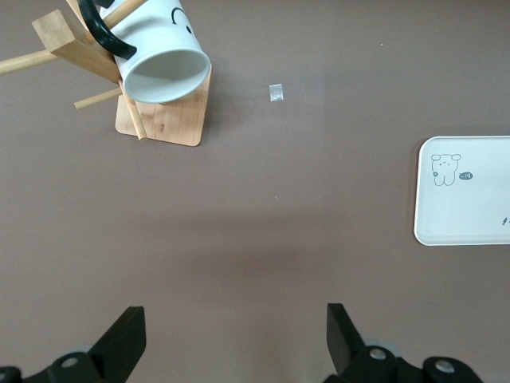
Putting the mug located at x=163, y=64 and the wooden block located at x=60, y=33 in a lunchbox without changing their sideways order in the image, on which side does the mug located at x=163, y=64 end up: left or right?
[1] left [2] right
2

Would turning the camera to the right make the mug located at x=163, y=64 drift toward the edge of the frame?
[1] yes [2] no
1

If the camera focused exactly on the wooden block located at x=60, y=33, would the mug located at x=163, y=64 be blurred because it lies in front of the focus or behind the focus?
[1] in front of the focus [2] behind the focus
2

